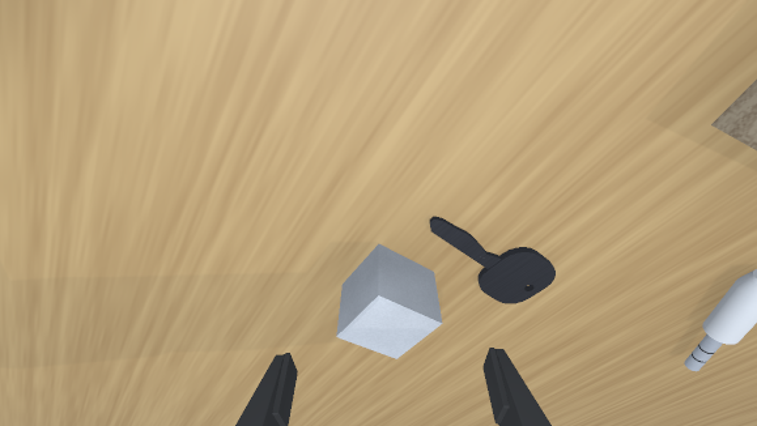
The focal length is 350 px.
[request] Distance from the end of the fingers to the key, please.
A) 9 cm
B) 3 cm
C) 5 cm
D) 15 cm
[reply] C)
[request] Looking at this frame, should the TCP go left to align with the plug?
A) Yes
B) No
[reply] B)
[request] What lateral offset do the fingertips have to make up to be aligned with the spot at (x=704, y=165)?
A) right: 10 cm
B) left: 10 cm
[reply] A)
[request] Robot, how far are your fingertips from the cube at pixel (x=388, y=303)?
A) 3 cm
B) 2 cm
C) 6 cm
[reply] A)
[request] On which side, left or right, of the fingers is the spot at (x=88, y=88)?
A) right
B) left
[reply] B)
